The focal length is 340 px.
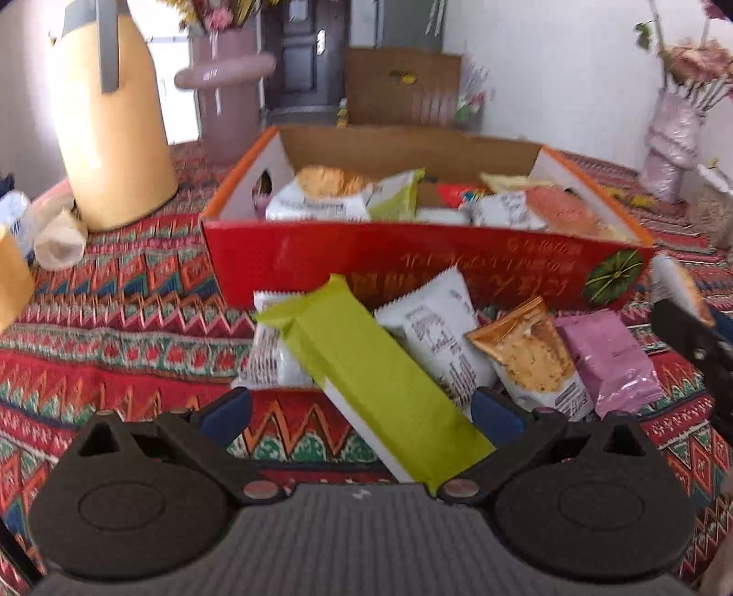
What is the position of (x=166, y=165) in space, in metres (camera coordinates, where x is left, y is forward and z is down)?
(0.235, 0.336, -0.167)

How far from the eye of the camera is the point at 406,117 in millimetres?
1037

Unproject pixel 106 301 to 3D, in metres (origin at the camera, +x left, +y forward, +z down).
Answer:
(0.212, 0.226, -0.004)

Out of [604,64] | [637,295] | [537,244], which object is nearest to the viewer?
[537,244]

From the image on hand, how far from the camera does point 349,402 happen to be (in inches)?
5.75

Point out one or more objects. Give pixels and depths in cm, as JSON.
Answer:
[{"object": "white packet", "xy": [440, 330], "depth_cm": 17.0}, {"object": "mauve vase", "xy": [229, 92], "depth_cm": 37.2}, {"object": "tall yellow jug", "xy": [110, 129], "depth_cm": 24.4}, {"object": "red cardboard box", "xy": [412, 266], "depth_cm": 19.8}, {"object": "long green packet", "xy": [380, 381], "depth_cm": 14.9}]

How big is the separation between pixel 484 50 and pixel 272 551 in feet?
7.446

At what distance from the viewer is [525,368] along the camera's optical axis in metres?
0.156

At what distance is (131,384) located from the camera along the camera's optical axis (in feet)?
0.568

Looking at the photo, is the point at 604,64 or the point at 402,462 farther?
the point at 604,64

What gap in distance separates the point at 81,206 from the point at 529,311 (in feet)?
1.499

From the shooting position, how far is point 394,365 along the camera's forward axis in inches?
6.07

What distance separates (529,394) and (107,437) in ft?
0.557

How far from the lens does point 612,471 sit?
0.053 meters

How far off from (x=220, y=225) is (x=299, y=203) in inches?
1.90

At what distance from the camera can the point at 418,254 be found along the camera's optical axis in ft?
0.629

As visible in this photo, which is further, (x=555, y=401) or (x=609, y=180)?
(x=609, y=180)

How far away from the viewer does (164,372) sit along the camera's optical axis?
0.183 m
